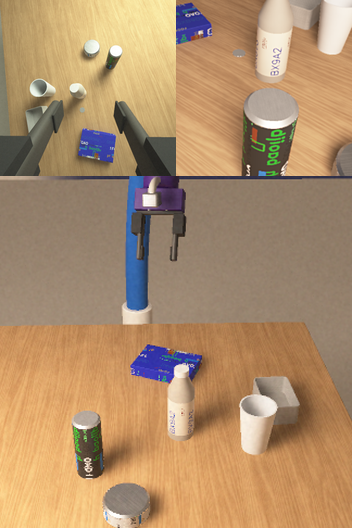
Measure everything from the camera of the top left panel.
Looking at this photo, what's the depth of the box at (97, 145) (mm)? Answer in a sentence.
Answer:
The estimated depth of the box at (97, 145) from the camera is 405mm.
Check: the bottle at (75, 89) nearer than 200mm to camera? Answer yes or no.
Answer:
no
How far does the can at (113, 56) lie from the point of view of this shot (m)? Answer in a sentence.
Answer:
From the viewpoint of this photo, the can at (113, 56) is 0.360m away.
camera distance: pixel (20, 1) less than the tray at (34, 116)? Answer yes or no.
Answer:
no
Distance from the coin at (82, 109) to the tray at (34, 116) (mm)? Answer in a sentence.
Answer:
Measured in 3D, the distance from the tray at (34, 116) to the coin at (82, 109) is 239mm.
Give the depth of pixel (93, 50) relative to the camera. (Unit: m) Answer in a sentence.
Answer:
In camera coordinates, pixel (93, 50) has a depth of 0.475m.
